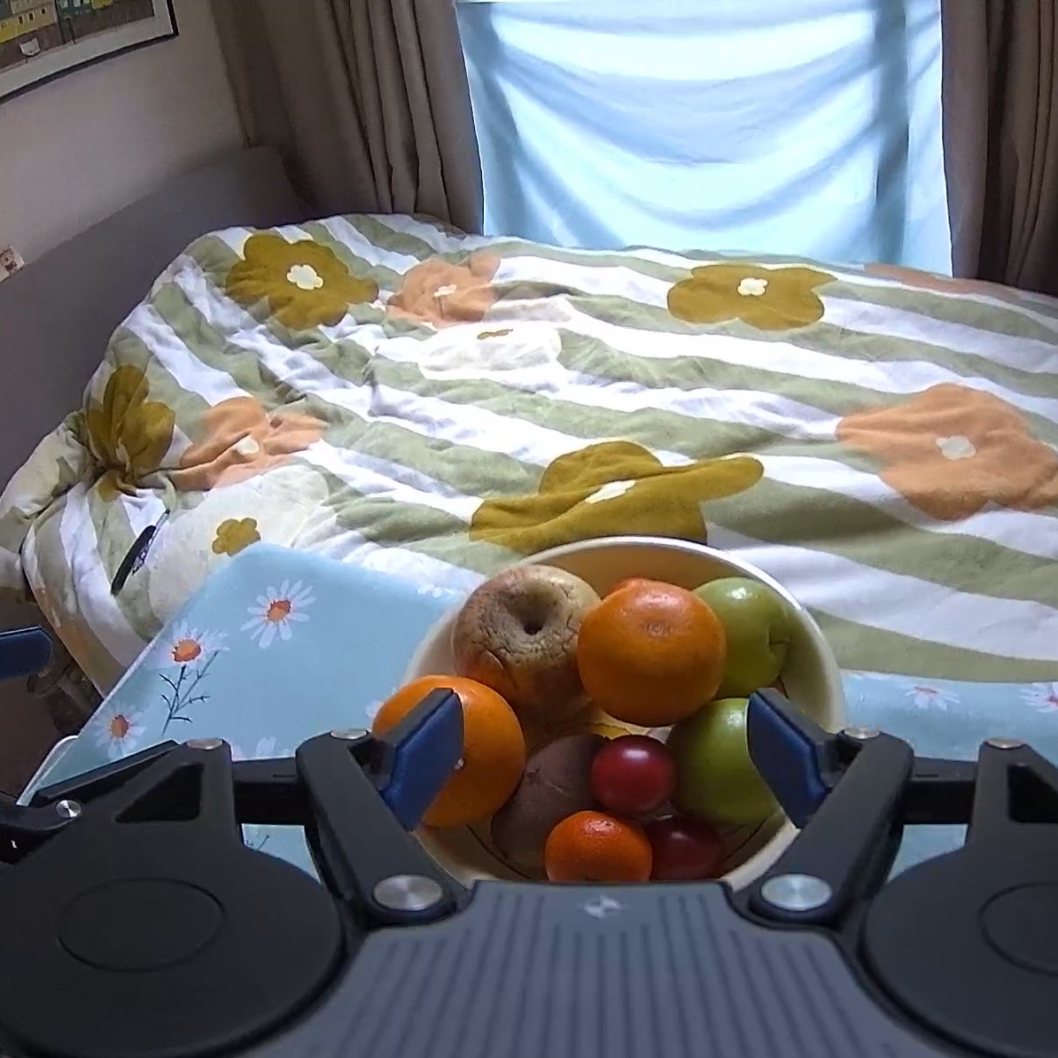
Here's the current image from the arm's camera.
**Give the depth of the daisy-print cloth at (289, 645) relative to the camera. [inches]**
Approx. 15 inches.

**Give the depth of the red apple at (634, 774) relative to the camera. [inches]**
Approx. 9 inches.

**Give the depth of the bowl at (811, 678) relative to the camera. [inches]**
Approx. 11 inches.

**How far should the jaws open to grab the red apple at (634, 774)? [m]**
Approx. 0.03 meters.

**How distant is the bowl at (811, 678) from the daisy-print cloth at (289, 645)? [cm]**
Approx. 30 centimeters.

